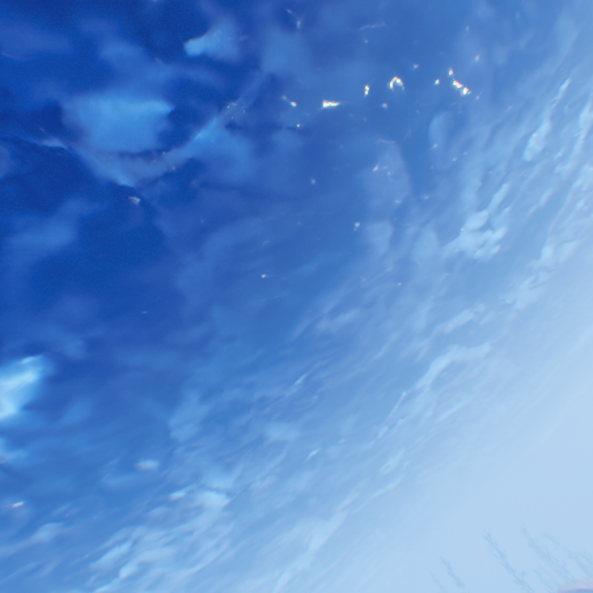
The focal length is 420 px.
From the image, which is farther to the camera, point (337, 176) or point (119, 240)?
point (337, 176)

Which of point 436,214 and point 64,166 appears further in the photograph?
point 436,214

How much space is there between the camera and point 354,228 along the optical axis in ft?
37.8

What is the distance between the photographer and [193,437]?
43.0 ft

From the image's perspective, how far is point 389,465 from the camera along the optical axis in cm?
2838

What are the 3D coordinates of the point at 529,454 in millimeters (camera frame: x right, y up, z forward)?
(37465, -25336, 74701)

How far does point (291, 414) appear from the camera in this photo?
16.0 meters

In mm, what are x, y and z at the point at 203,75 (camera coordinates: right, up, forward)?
(-1560, 3714, 6614)

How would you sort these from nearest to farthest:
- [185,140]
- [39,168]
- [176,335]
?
[39,168] → [185,140] → [176,335]

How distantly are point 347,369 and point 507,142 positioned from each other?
944cm

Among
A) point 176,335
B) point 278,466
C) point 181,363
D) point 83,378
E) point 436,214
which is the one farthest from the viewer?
point 278,466

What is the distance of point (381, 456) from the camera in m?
26.1

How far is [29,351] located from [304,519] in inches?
830

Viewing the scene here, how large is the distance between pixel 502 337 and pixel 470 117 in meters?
17.4

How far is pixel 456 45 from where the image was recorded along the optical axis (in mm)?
9628

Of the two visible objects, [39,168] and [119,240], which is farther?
[119,240]

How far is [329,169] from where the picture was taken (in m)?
9.63

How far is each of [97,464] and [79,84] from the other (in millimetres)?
9604

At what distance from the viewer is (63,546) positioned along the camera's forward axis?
12.5m

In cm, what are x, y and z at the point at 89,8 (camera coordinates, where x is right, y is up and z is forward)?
(-281, 393, 516)

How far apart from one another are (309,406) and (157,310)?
356 inches

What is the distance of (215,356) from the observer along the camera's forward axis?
11327 mm

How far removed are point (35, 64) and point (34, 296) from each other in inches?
155
